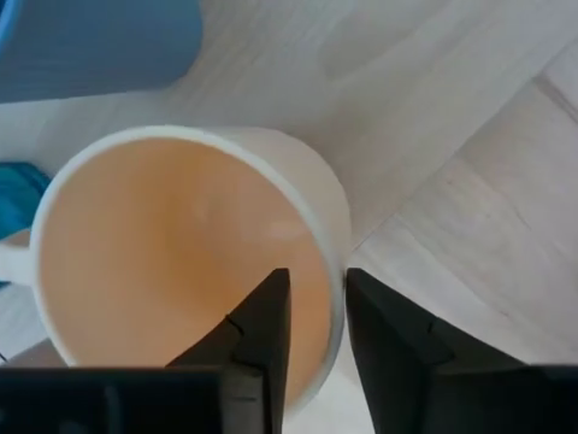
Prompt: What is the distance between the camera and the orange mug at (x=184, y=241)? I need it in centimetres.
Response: 16.6 centimetres, roughly.

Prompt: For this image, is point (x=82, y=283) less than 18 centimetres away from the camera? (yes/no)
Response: Yes.

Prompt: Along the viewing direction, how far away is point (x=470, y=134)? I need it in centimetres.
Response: Estimated at 15.9 centimetres.

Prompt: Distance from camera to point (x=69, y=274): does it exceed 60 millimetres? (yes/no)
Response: Yes.

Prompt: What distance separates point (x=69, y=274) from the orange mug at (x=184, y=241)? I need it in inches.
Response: The distance is about 2.2 inches.

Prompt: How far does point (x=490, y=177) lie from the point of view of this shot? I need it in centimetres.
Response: Looks like 20.0 centimetres.

